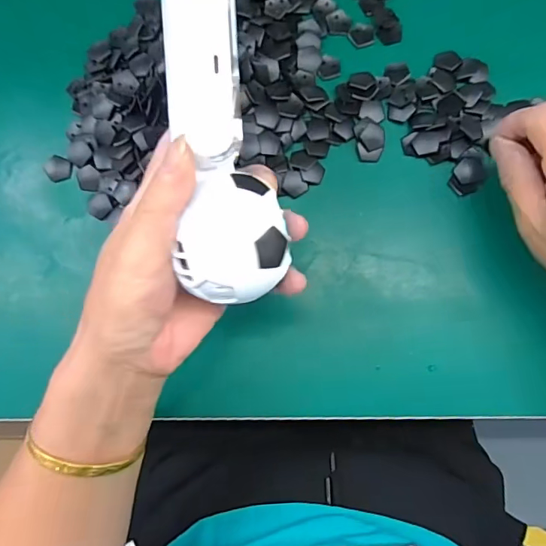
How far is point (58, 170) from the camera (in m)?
0.330
